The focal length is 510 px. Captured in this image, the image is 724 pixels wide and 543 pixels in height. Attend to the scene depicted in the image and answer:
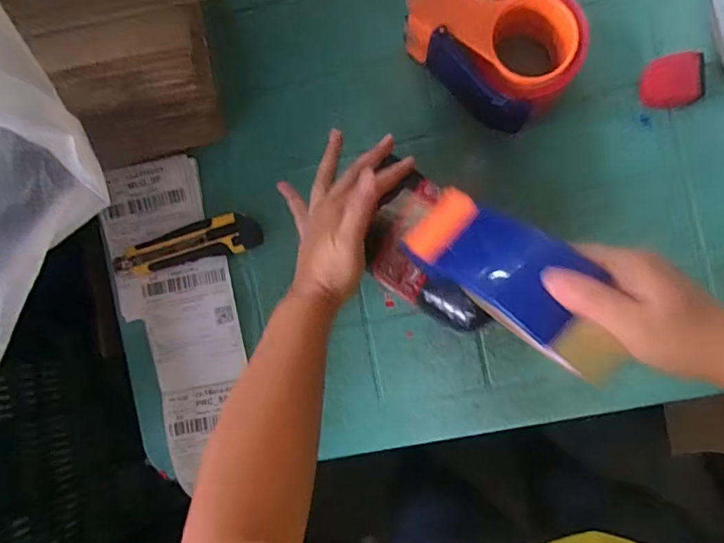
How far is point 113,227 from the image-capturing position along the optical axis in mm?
552

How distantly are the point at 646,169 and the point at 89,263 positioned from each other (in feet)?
2.02

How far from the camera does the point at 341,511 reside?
91.1cm

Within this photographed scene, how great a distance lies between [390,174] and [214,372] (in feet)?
0.89

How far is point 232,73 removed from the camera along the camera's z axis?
56.3 cm

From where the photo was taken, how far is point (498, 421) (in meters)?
0.51

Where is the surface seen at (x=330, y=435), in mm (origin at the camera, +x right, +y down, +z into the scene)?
(-34, 171, 507)

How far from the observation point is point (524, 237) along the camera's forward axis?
1.194 feet

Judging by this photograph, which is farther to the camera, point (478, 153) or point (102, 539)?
point (102, 539)

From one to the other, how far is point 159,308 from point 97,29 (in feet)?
0.88

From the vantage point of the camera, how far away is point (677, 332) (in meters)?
0.30

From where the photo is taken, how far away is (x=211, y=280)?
0.54 metres

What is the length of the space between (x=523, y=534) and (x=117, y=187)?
0.60 m

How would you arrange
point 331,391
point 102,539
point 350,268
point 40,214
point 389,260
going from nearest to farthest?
point 40,214
point 350,268
point 389,260
point 331,391
point 102,539

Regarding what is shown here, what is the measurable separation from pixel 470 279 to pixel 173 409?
1.150 ft

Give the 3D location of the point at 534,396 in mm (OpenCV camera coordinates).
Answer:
(171, 128, 507)

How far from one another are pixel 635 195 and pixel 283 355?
388 millimetres

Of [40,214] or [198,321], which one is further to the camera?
[198,321]

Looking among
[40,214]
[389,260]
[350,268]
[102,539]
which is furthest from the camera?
[102,539]

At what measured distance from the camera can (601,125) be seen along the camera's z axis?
1.760ft

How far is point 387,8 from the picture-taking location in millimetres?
598

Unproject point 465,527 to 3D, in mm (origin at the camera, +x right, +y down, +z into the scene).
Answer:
(110, 276, 521)

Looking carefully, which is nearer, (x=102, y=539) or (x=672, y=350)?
(x=672, y=350)
